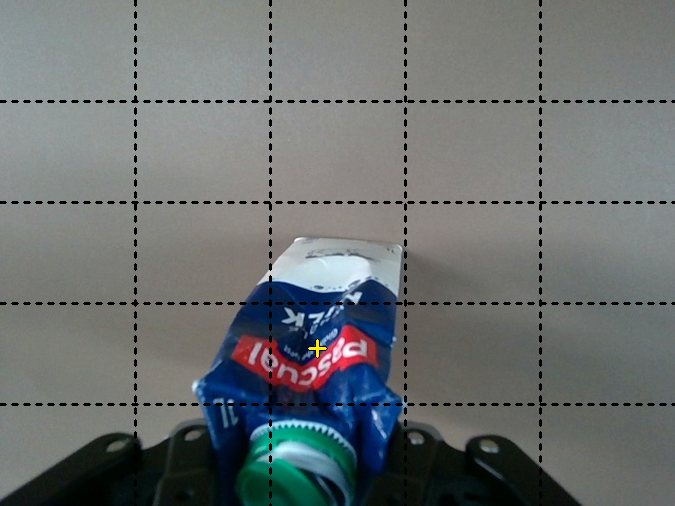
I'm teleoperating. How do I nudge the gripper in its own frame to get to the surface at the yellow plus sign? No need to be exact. 0 centimeters right, 3 centimeters up, 3 centimeters back
